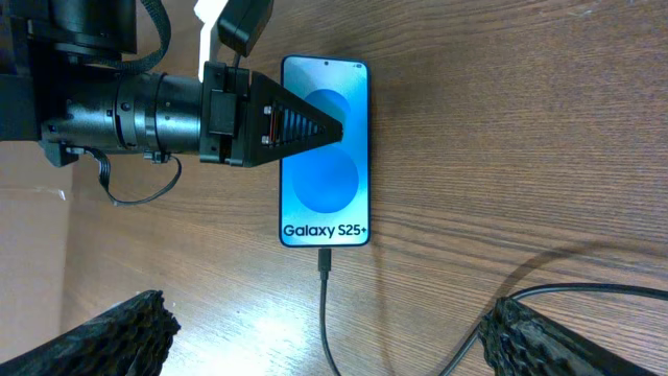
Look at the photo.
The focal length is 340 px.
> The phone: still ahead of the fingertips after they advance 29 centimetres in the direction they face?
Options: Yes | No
No
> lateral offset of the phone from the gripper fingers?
Left: 0.5 centimetres.
